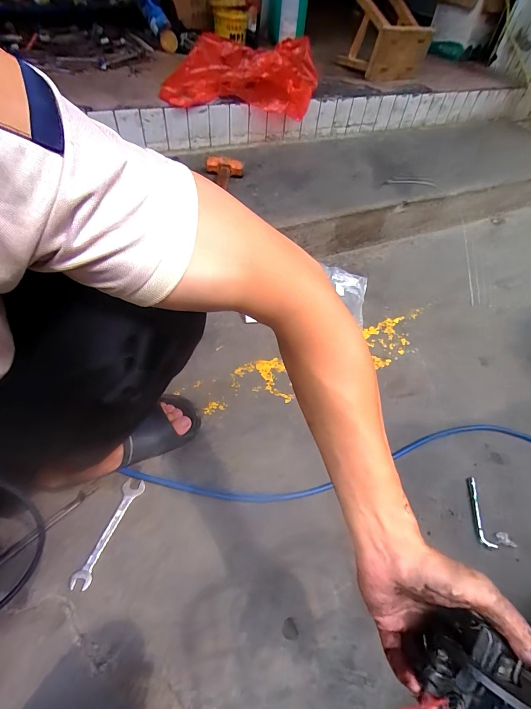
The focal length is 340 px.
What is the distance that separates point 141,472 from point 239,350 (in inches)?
12.66

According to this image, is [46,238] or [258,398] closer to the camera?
[46,238]

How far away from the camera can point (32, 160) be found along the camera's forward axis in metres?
0.164

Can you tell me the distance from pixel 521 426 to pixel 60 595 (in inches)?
34.76

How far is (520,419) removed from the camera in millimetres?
722

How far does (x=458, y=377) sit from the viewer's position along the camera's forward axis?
766 mm

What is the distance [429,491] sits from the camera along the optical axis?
2.035 feet

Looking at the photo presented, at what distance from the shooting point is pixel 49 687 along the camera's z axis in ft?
1.373

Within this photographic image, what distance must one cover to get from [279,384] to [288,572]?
341 millimetres

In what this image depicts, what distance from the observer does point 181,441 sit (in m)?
0.610

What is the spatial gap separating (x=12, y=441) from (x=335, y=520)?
467 mm

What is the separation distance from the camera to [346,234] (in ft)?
3.089

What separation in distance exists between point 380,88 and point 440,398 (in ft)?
3.390

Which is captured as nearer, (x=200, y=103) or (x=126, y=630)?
(x=126, y=630)

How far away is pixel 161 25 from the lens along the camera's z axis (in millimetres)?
1107

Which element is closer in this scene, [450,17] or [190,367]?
[190,367]

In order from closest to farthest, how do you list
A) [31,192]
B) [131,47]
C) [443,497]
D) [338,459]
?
[31,192]
[338,459]
[443,497]
[131,47]

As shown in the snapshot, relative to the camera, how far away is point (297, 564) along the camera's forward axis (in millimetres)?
527

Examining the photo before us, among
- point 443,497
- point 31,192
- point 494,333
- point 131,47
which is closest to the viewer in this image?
point 31,192

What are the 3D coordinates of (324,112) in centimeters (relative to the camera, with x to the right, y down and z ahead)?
(18.3, -74.6, 107.4)

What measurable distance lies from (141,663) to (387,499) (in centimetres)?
42.4

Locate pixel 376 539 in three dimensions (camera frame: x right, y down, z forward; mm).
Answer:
(98, 163, 297)

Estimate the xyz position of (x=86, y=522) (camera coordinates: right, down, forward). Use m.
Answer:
(-0.273, 0.259, 0.527)
